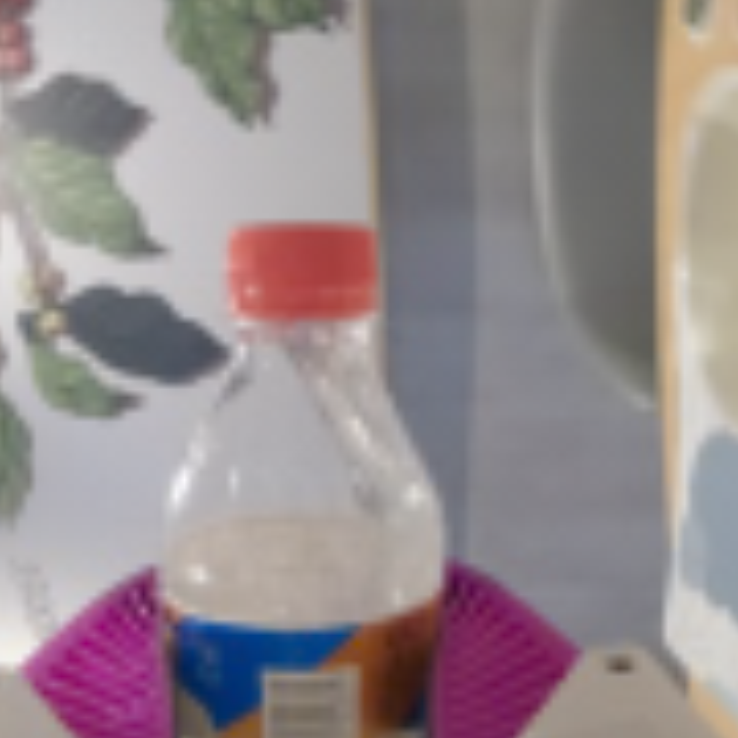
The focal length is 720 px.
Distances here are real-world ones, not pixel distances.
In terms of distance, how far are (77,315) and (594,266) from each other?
36.88 inches

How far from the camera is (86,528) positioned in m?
1.477

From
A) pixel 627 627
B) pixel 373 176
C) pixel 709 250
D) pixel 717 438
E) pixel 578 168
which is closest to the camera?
pixel 709 250

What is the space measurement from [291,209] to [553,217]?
0.441 metres

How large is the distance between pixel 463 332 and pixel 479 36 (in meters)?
0.525

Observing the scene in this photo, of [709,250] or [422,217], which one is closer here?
[709,250]

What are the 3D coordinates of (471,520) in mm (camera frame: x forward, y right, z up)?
(1450, 214, -314)

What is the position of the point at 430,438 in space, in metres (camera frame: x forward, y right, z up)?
(1.387, 0.120, -0.136)

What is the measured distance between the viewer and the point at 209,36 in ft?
3.600

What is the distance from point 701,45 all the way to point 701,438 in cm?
24.0

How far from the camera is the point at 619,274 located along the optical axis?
1043 mm

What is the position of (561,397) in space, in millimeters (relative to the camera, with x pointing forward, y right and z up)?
(1340, 369, -60)

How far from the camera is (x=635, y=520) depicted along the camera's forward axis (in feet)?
4.701

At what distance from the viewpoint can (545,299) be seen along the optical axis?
50.12 inches

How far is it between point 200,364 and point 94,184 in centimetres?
38.9

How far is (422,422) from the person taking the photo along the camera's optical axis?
137.5 centimetres

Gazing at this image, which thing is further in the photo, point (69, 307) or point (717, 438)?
point (69, 307)

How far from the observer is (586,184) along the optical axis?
1046 millimetres

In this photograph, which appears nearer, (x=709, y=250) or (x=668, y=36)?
(x=709, y=250)

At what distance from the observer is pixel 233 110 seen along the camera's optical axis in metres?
1.142

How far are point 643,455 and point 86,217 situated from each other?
3.861ft

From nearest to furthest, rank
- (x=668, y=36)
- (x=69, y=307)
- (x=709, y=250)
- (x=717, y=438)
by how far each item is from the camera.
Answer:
(x=709, y=250), (x=717, y=438), (x=668, y=36), (x=69, y=307)

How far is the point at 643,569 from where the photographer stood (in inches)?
58.26
